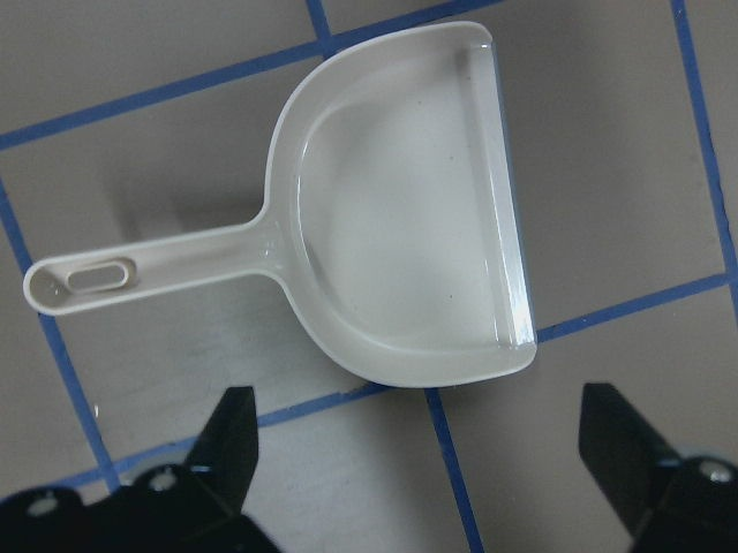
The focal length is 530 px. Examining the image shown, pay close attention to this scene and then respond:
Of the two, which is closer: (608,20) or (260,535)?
(260,535)

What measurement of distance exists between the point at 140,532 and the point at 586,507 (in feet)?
1.271

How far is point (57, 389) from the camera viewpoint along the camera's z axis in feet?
1.216

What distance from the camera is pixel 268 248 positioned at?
353 mm

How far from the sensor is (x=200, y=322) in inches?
14.92

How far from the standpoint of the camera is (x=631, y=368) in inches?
15.61

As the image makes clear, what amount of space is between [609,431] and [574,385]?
0.287 metres

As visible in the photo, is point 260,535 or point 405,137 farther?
point 405,137

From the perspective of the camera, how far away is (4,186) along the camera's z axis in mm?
369

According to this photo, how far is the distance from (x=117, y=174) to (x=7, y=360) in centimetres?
14.9

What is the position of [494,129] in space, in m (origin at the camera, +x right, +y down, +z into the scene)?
(0.085, -0.103, 0.377)

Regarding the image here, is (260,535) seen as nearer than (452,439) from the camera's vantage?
Yes

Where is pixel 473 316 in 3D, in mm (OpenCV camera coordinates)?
(70, 29, 378)

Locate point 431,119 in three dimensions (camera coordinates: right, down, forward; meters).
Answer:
(0.040, -0.109, 0.372)

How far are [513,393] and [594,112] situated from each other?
0.216m

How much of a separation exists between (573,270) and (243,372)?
0.825ft

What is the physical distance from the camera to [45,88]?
370 mm

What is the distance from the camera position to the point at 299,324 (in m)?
0.382

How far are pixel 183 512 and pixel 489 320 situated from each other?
12.18 inches

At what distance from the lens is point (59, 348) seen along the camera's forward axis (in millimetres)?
371

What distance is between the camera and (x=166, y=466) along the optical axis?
4.07 inches
